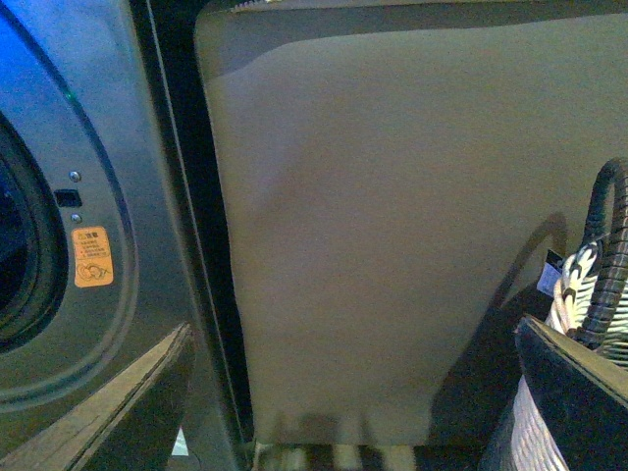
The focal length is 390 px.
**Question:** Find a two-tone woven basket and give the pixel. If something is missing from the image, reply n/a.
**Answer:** [599, 295]

